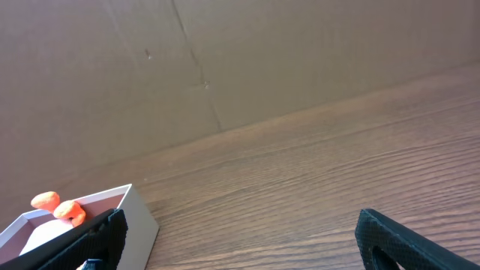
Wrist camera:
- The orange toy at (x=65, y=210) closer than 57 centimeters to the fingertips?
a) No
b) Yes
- b
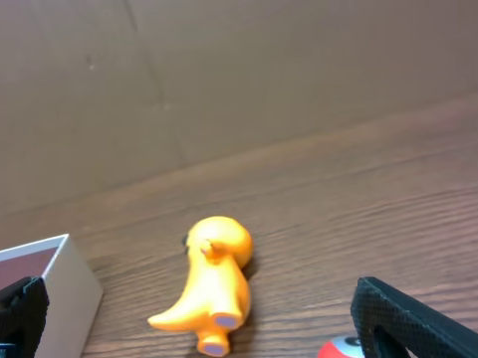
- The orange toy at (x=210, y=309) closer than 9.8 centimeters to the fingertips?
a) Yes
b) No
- b
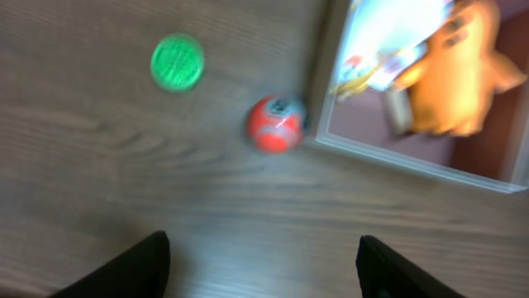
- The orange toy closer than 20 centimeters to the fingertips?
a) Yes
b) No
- b
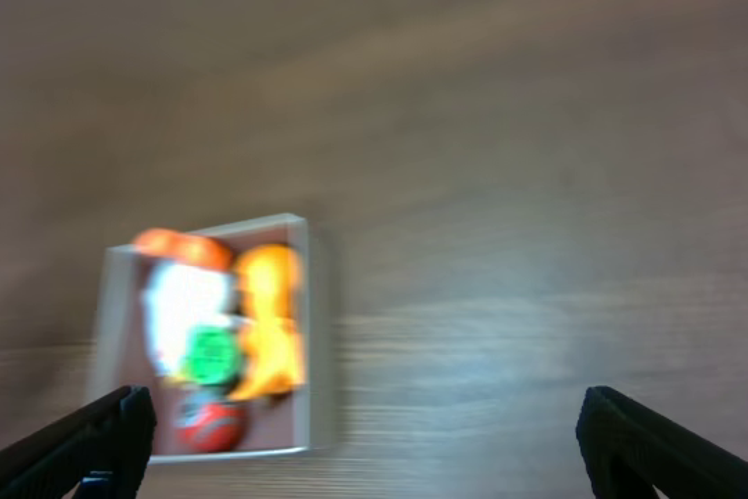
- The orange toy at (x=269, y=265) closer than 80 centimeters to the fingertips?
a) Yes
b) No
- a
